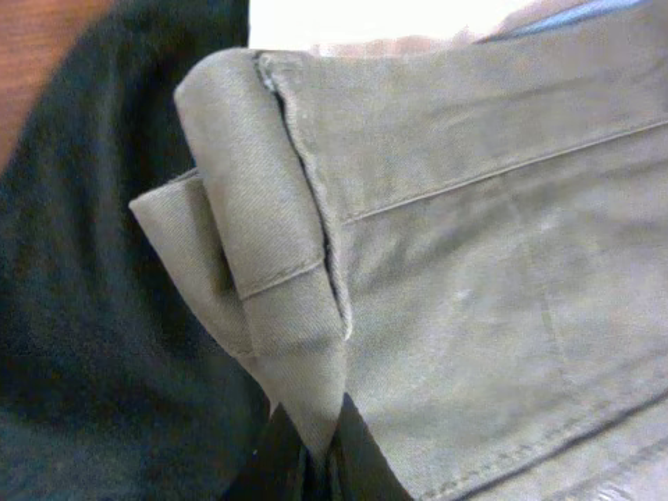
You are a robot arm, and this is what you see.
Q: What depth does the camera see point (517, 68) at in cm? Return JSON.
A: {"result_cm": 16.6}
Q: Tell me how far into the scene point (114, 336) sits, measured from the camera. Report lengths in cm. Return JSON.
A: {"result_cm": 11.4}
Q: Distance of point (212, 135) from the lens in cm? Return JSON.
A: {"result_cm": 12.4}
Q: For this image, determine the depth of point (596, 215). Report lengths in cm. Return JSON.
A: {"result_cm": 17.5}
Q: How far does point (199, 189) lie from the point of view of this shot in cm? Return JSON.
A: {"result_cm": 12.4}
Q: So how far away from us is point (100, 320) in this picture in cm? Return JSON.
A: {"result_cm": 11.4}
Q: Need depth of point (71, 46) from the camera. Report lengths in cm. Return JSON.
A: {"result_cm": 13.4}
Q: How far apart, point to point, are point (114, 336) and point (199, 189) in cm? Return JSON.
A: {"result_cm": 4.5}
